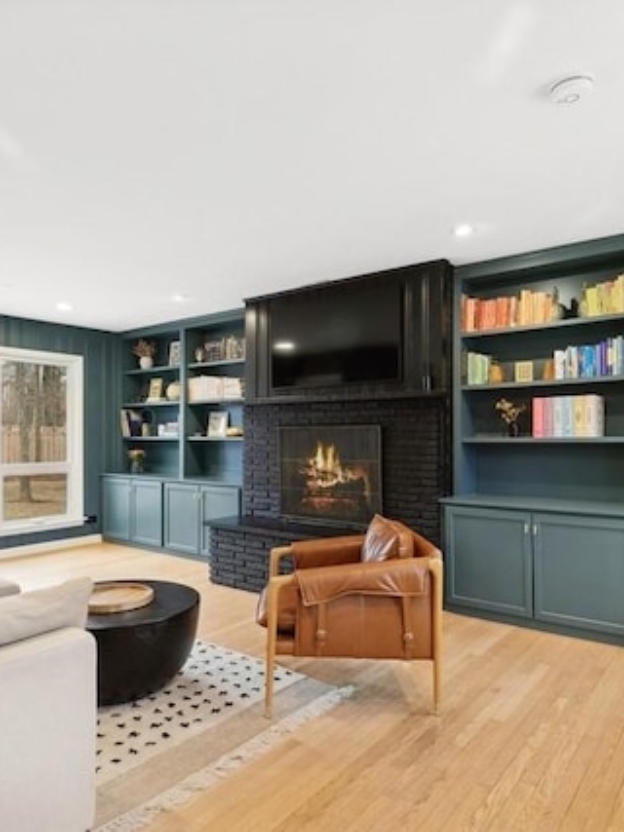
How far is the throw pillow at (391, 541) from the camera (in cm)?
282.4
